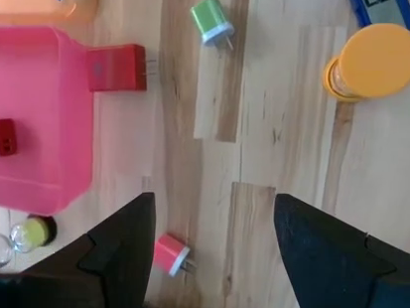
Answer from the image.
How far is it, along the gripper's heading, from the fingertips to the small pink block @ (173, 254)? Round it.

18cm

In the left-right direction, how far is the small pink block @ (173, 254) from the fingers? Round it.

left 2cm

